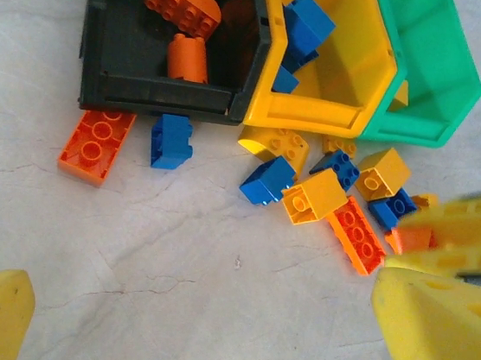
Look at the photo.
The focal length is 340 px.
If the blue brick seen at <171, 140> is dragged toward the flat orange brick seen at <98, 146>, which side of the blue brick seen at <171, 140> trails, right or left? right
With image x growing to the right, if the target is the flat orange brick seen at <98, 146> and the gripper is at the blue brick seen at <171, 140>, is the error (target x minus gripper x) negative or positive? negative
